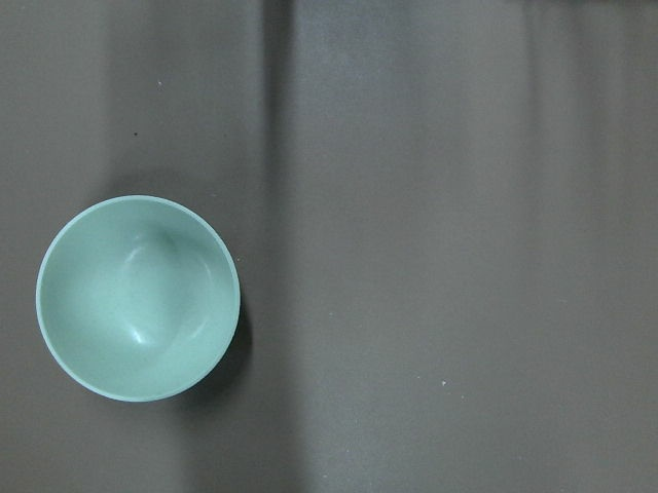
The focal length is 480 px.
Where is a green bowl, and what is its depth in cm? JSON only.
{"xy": [138, 290], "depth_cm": 36.6}
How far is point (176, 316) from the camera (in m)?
0.36
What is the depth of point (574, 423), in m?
0.36
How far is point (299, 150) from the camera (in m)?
0.36
